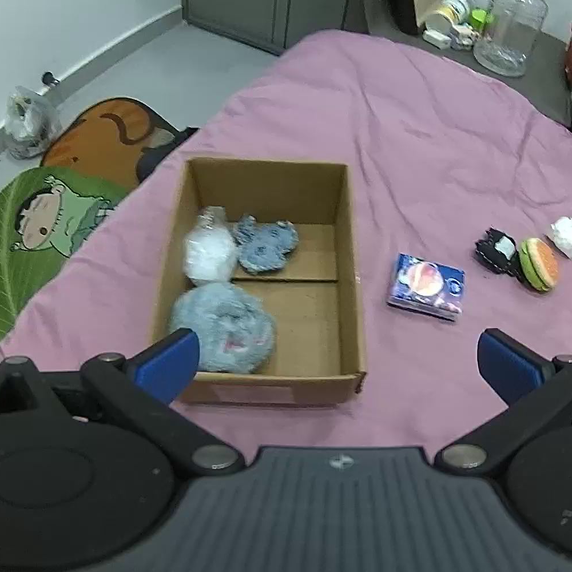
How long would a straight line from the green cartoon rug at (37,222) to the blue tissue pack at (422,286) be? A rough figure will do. roughly 99 centimetres
